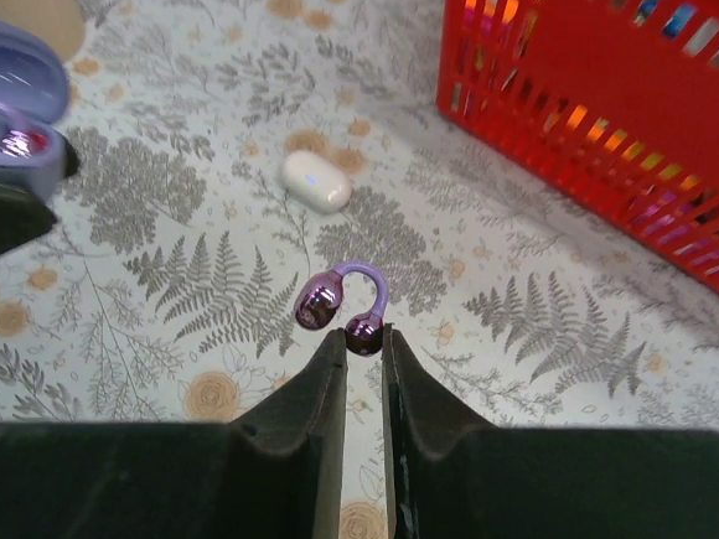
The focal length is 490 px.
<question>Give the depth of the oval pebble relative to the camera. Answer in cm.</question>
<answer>~42.0 centimeters</answer>
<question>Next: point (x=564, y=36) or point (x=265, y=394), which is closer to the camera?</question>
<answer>point (x=564, y=36)</answer>
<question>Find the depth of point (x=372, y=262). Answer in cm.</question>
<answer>~41.9 centimeters</answer>
